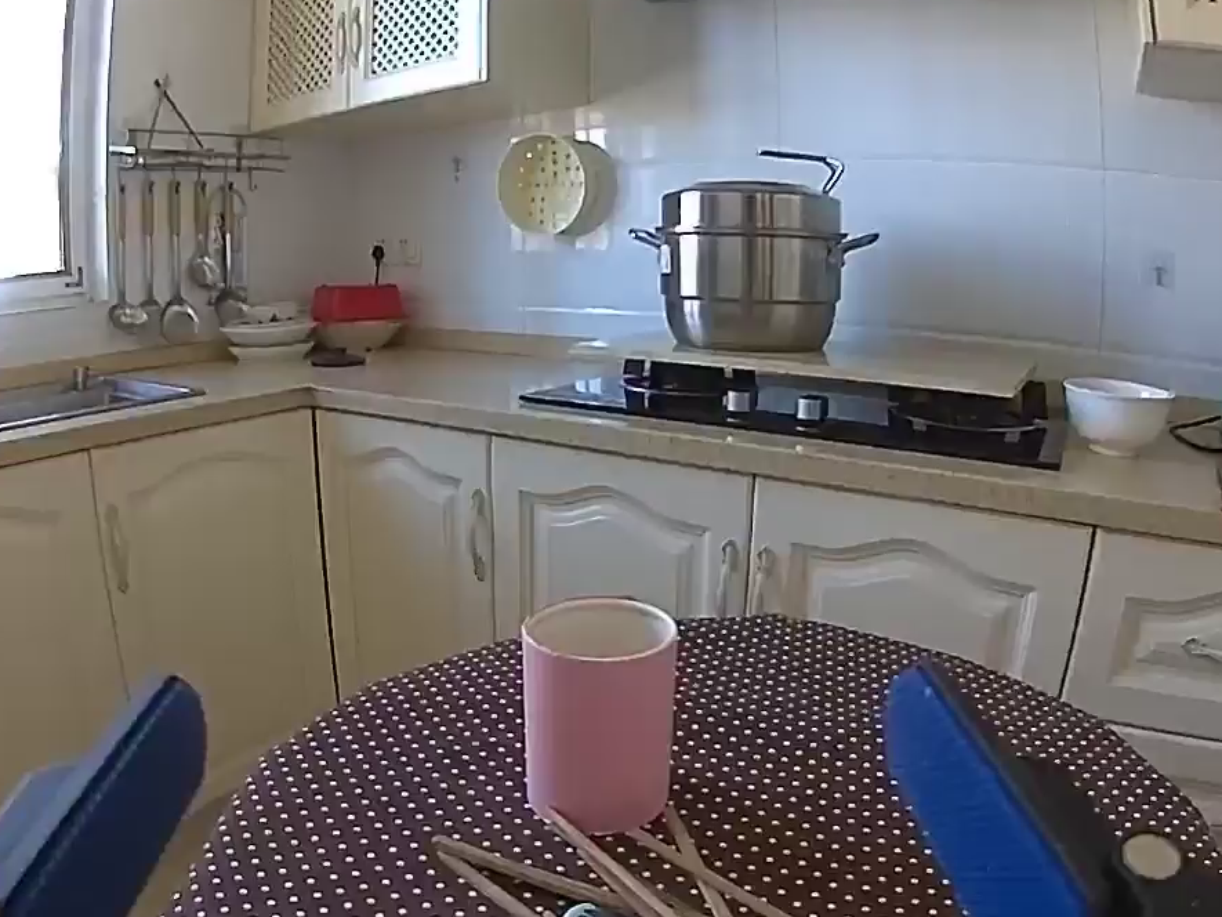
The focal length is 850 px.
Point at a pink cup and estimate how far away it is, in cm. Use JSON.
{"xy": [599, 664], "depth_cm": 40.5}
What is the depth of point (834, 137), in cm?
139.0
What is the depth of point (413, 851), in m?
0.411
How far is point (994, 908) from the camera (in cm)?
7.5
